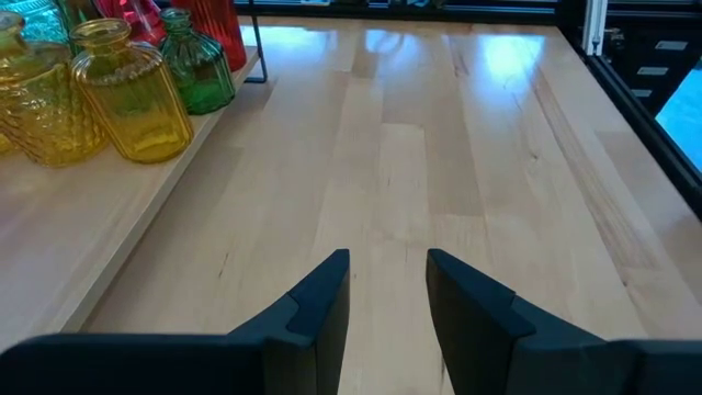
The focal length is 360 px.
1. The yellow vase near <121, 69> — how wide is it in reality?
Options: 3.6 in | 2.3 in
2.3 in
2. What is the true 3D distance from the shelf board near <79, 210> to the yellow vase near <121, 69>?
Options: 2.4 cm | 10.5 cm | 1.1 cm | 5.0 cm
10.5 cm
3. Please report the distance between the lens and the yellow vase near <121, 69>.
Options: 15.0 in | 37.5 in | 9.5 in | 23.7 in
9.5 in
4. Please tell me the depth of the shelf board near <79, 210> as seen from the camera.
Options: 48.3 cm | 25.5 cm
25.5 cm
